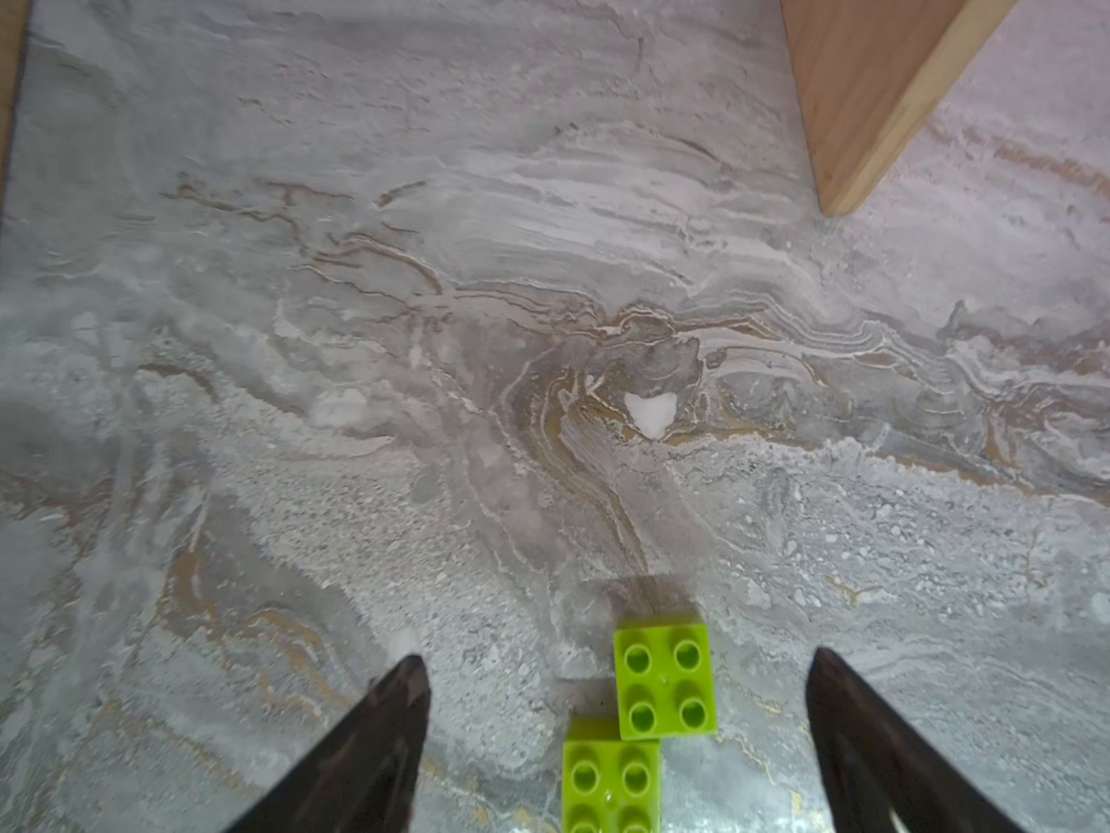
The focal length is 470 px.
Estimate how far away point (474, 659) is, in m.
0.176
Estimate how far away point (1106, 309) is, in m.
0.189
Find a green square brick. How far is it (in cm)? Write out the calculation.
Position in the image: (612, 770)
Edges: (563, 775), (660, 775)
Apparent span = 660 - 563 = 97 px
Real span ~ 3.1 cm
Depth = focal length * real span / apparent span = 470 * 3.1 / 97 = 15.0 cm
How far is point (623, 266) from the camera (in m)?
0.201
